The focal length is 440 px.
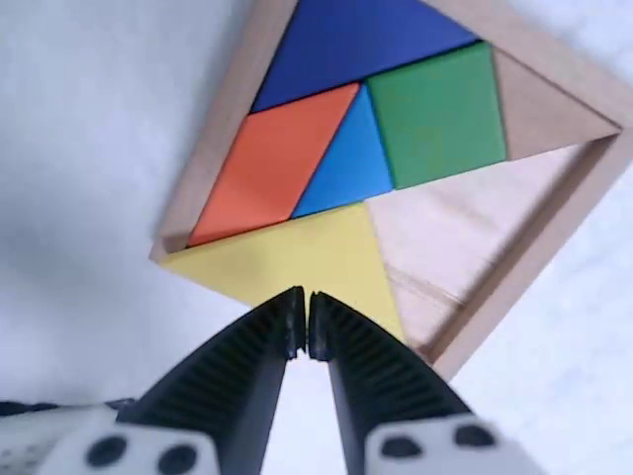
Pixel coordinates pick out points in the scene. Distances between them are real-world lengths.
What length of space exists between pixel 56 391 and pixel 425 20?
194mm

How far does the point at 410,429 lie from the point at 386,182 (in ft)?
0.286

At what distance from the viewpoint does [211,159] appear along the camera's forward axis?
0.475 feet

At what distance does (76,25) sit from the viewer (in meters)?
0.133

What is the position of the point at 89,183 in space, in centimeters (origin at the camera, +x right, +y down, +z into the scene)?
(-7.9, -1.8, 15.1)

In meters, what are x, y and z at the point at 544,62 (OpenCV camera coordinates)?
(0.067, -0.054, 0.138)

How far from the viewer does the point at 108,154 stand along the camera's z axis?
0.484 ft

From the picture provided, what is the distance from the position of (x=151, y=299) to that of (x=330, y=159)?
8.6 centimetres

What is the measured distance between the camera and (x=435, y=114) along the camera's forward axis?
0.458 feet

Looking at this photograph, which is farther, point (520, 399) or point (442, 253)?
point (520, 399)

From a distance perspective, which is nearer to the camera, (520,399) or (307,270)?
(307,270)

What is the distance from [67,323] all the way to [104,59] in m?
0.098

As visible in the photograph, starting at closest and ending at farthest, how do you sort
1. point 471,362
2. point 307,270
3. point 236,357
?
point 236,357 → point 307,270 → point 471,362

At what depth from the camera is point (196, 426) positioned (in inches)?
3.20

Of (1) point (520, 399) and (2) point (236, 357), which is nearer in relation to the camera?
(2) point (236, 357)

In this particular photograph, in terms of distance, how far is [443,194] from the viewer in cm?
15.7

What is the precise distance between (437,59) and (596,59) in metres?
0.054

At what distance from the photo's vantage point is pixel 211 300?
17.0 cm

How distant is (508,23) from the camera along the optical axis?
13.3 cm

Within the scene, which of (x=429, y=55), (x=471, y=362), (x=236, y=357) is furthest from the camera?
(x=471, y=362)

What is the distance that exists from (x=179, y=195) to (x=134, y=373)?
8.1 centimetres

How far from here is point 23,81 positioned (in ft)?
0.453

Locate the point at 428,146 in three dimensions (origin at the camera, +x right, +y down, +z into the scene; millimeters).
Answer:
(33, -29, 143)
